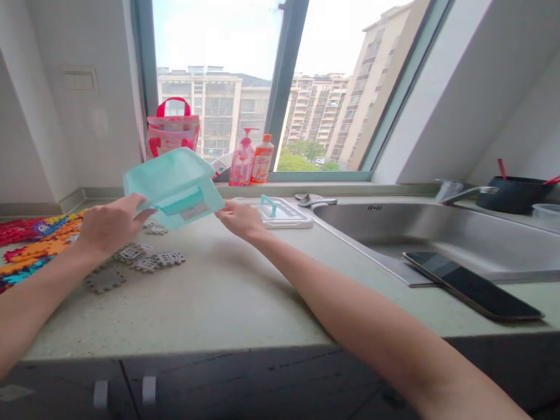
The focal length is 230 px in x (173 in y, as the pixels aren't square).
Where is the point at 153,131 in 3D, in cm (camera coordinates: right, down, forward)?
(-34.8, -29.9, 57.3)

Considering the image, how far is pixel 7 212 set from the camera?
41.4 cm

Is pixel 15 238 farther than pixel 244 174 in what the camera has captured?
No

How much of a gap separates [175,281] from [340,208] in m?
0.68

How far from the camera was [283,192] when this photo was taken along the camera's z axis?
87.8 cm

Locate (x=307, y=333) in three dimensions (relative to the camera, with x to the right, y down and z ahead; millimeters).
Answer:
(29, 201, 315)

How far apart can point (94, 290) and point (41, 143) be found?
50.4 centimetres

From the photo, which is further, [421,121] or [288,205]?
[421,121]

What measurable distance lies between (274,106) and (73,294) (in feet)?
2.95

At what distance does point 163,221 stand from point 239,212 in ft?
0.73

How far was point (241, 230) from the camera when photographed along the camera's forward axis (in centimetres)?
41.8

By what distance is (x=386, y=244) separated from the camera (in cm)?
96.9

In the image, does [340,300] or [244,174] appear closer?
[340,300]

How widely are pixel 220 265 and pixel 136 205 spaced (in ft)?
0.67

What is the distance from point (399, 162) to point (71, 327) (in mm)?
1133

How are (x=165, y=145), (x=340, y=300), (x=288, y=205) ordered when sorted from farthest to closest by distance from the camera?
(x=288, y=205) > (x=165, y=145) > (x=340, y=300)

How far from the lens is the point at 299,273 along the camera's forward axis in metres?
0.34

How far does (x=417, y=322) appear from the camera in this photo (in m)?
0.29

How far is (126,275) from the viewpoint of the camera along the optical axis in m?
0.32

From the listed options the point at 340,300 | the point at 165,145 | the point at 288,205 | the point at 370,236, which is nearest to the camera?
the point at 340,300

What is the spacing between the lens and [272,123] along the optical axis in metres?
0.85

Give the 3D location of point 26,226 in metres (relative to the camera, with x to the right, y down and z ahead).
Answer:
(-0.582, 0.054, 0.372)

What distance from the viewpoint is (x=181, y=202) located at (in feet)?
1.22
